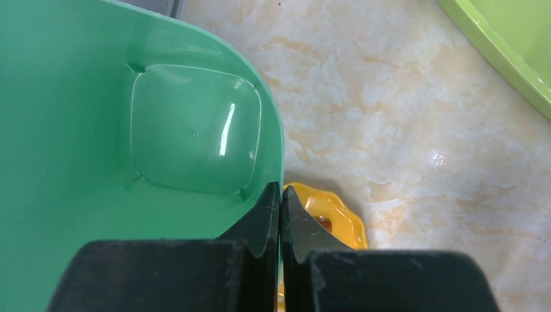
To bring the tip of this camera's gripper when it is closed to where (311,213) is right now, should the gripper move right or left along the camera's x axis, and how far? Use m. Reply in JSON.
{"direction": "right", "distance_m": 0.042}

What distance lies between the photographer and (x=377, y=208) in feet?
1.231

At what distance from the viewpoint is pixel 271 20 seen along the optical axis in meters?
0.347

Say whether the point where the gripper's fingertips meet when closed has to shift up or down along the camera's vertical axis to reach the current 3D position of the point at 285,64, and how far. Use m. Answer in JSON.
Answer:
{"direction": "up", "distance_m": 0.135}

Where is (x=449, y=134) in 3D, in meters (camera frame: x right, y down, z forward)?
(0.209, -0.026, 0.343)

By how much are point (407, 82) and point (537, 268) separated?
29.6cm

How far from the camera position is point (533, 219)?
34.9 centimetres

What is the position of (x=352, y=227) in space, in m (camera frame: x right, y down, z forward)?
(0.096, 0.095, 0.371)

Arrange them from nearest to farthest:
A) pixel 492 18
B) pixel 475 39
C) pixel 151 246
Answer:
1. pixel 151 246
2. pixel 475 39
3. pixel 492 18

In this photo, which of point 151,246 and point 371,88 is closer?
point 151,246

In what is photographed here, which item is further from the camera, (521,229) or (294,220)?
(521,229)

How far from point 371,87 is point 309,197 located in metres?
0.159

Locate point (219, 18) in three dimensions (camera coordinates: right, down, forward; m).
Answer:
(-0.076, -0.175, 0.355)

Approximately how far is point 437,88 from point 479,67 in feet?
0.163

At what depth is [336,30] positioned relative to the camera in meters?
0.338

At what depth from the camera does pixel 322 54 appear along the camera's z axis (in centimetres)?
34.6

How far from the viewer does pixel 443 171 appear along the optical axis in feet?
1.159

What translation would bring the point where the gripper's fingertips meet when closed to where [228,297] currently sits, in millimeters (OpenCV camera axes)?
(-6, -3, -117)

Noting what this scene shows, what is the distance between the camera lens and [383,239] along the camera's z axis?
0.383m

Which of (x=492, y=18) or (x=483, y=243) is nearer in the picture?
(x=492, y=18)

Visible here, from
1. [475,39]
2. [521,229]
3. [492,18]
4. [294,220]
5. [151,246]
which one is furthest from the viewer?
[521,229]

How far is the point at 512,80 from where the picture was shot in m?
0.292

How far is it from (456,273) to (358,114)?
34.0 centimetres

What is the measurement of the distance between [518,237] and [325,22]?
0.366m

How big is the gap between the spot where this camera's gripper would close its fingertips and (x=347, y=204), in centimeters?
25.2

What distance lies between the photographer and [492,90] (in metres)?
0.327

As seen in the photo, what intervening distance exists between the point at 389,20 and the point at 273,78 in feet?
0.505
